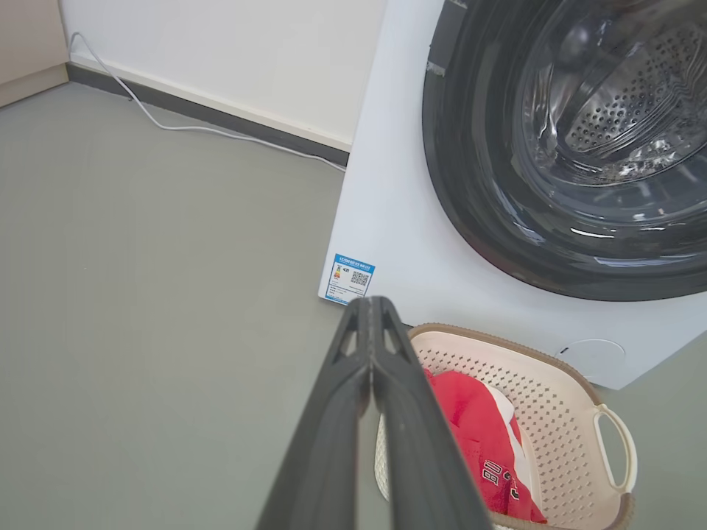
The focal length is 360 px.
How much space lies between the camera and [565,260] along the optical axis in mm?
457

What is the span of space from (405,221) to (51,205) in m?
0.702

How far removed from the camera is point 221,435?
1.601ft

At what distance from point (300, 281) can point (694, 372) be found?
1.056m

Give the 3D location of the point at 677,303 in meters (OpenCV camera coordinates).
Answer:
(0.470, 0.055, 0.480)

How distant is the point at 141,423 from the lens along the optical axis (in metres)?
0.479

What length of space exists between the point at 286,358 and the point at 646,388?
0.826m

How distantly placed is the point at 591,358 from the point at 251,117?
46.40 inches

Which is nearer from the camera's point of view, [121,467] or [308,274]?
[121,467]

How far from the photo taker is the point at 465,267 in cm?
54.9

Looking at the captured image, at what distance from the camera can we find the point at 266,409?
0.530 meters

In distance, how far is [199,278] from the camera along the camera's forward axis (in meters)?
0.684

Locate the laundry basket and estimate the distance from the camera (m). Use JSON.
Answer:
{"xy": [553, 413], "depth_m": 0.514}

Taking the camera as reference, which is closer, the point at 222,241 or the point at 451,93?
the point at 451,93

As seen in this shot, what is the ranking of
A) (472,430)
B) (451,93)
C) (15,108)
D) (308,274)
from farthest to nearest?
(15,108), (308,274), (472,430), (451,93)

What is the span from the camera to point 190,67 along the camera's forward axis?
117.6 centimetres

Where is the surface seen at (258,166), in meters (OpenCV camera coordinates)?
(-0.261, -0.272, 1.025)

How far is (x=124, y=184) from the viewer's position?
2.712 ft
